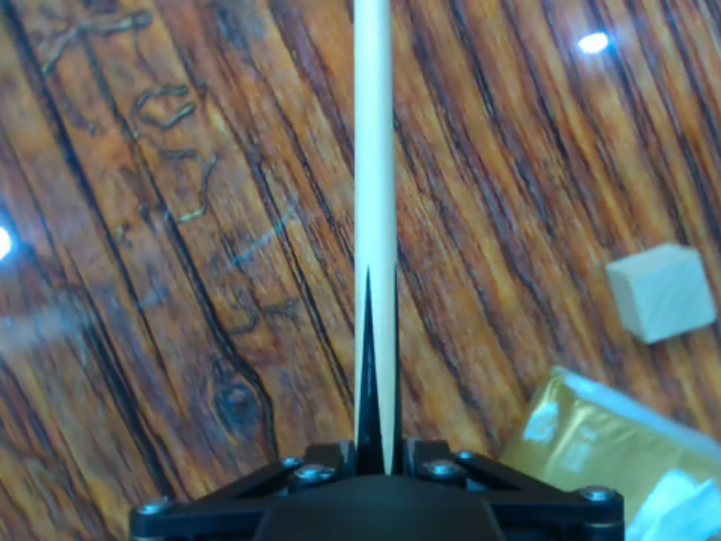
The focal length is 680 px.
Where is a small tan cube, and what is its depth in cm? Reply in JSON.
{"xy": [664, 293], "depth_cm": 28.1}
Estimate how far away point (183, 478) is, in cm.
32.2
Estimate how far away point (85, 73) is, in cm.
29.4
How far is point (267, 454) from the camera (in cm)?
32.1
